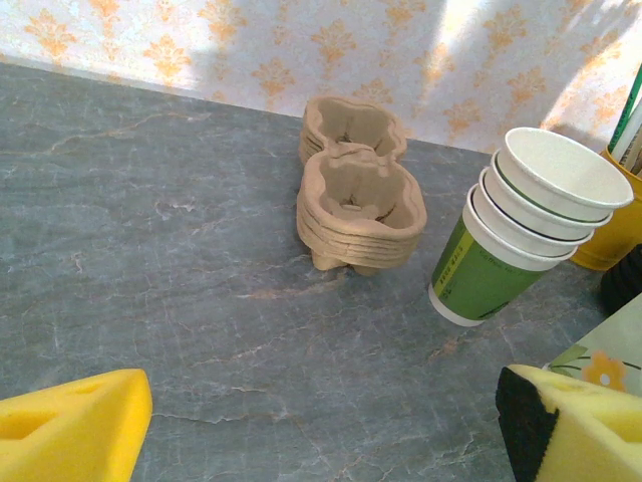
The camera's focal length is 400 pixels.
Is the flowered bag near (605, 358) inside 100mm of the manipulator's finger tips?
no
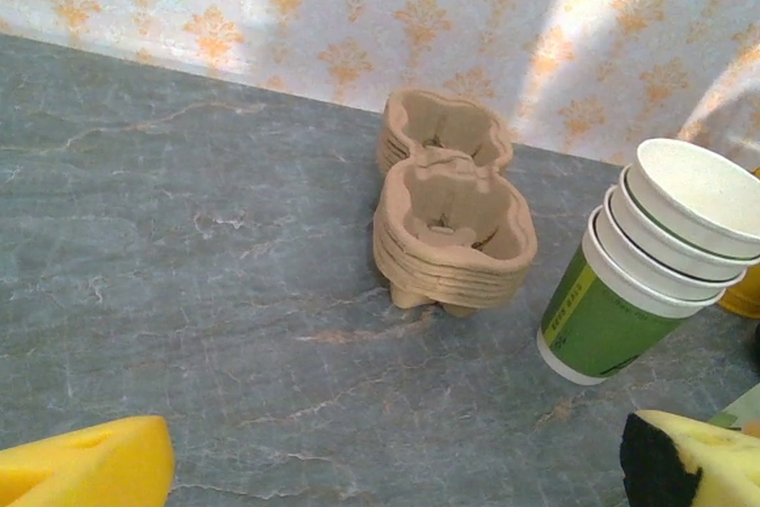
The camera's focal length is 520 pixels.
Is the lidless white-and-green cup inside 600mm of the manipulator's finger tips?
yes
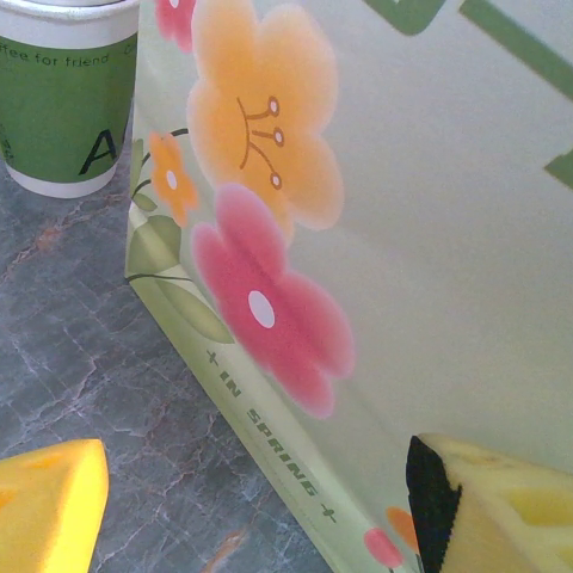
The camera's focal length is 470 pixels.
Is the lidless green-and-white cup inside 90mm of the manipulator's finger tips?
no
